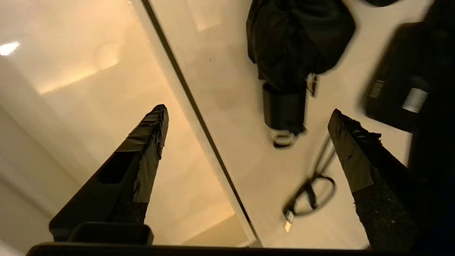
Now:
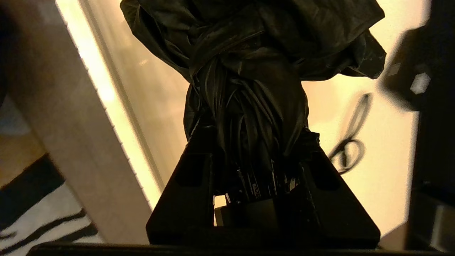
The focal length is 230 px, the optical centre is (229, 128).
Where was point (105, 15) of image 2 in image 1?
out of view
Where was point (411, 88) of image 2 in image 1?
[404, 106]
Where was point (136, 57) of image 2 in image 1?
[25, 110]
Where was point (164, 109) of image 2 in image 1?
[89, 158]
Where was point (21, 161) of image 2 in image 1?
out of view
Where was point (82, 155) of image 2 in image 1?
hidden
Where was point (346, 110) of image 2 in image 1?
[314, 147]
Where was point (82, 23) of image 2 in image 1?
out of view
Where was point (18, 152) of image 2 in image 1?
out of view
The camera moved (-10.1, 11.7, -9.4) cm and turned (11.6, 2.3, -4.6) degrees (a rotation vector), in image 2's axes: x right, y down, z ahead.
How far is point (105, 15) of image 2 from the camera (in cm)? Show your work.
In image 1: out of view, so can't triangulate
Estimated depth ≈ 30.6 cm
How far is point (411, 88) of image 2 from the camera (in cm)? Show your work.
In image 1: (404, 106)
Lens distortion: small
Corrected for the turn = (404, 106) rotated by (-11.6, -2.3, 4.6) degrees = (390, 166)
Parallax in y = 166 - 88 = 78 px
Pixels from centre = 166 - 128 = 38 px
Depth = (focal length * move down - pixels from centre * move ahead) / parallax = (230 * 11.7 - 38 * (-9.4)) / 78 = (2691 - (-357.2)) / 78 = 3048.2 / 78 = 39.1 cm
